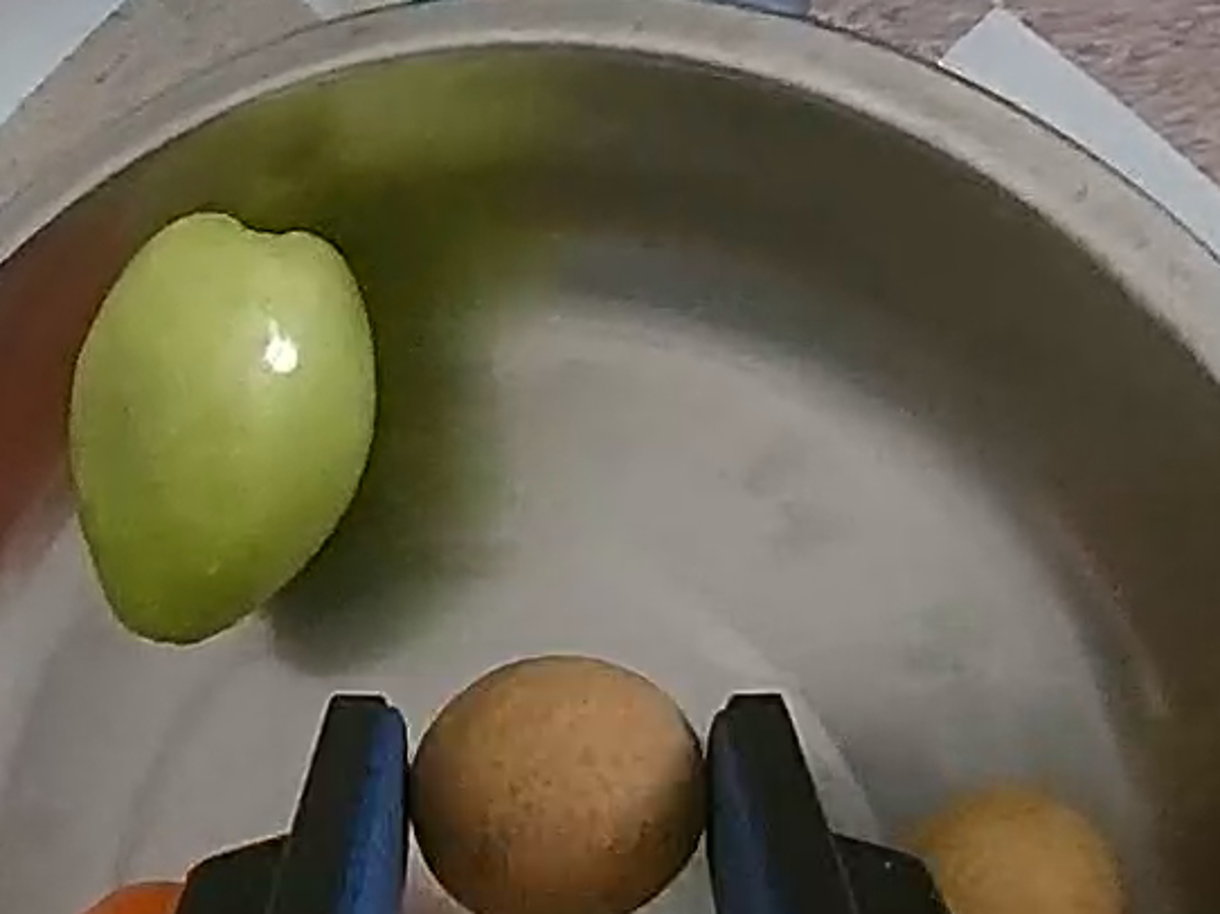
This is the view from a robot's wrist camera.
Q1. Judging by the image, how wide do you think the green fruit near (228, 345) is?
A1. 3.8 centimeters

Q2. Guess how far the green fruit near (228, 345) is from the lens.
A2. 15.9 centimeters

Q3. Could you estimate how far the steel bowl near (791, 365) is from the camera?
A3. 16.0 centimeters

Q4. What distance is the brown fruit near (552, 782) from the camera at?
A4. 11.1 centimeters

